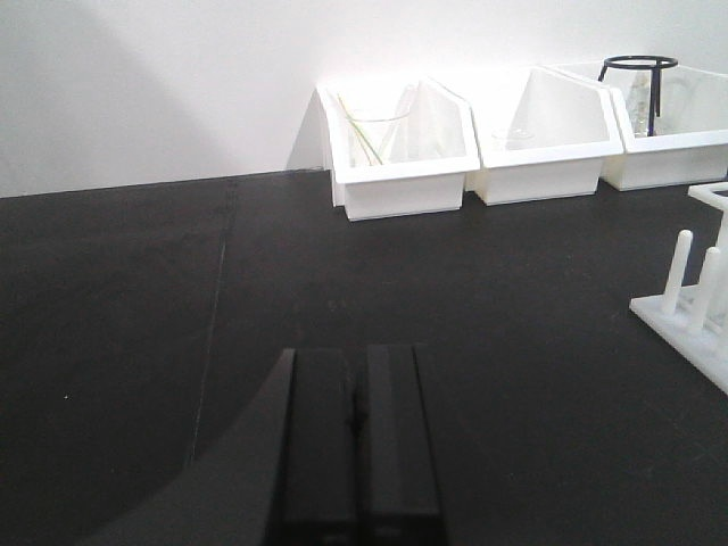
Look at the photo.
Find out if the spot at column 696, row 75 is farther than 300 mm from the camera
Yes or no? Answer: yes
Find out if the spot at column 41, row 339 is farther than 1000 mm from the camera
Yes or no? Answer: no
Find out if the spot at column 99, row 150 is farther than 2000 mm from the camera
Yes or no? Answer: no
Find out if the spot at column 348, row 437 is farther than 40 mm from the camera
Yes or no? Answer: yes
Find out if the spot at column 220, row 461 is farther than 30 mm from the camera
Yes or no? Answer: yes
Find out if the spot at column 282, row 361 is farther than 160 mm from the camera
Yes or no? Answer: no
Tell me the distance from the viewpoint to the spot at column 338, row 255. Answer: around 551 mm
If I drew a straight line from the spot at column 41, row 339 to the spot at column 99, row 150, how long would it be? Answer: around 376 mm
